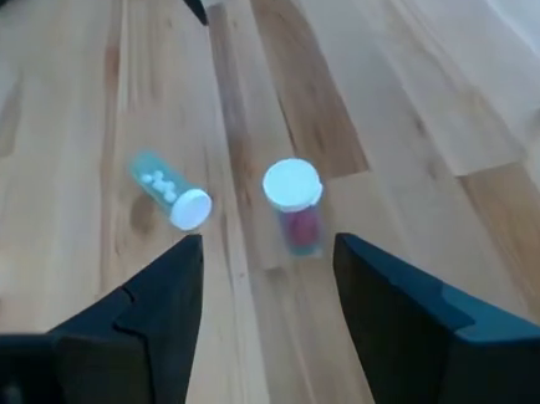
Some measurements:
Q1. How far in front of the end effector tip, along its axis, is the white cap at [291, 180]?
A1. about 0.081 meters

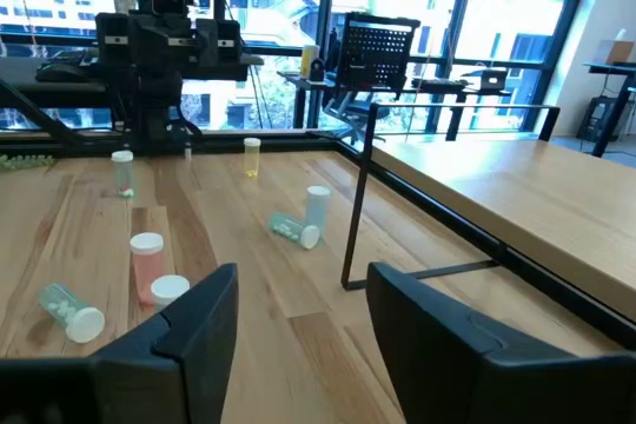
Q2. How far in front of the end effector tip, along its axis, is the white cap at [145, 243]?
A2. about 0.188 meters

